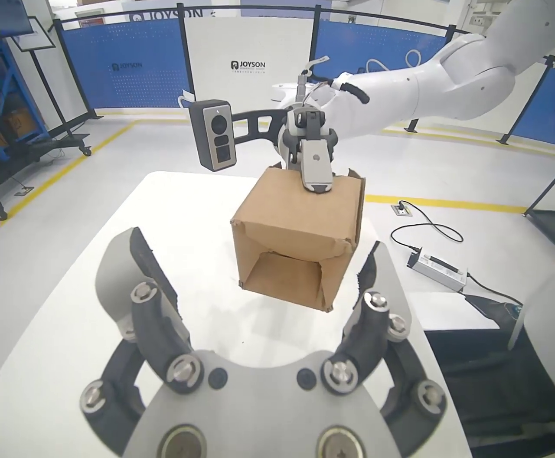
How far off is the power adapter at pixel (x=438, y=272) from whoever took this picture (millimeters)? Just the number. 1050
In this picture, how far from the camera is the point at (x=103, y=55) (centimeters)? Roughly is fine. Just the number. 226
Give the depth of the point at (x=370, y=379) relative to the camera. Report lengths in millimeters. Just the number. 261
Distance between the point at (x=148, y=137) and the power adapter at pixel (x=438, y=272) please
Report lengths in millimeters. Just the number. 2881
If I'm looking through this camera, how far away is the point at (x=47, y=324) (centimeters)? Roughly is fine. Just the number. 28
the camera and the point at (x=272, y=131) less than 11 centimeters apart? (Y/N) N
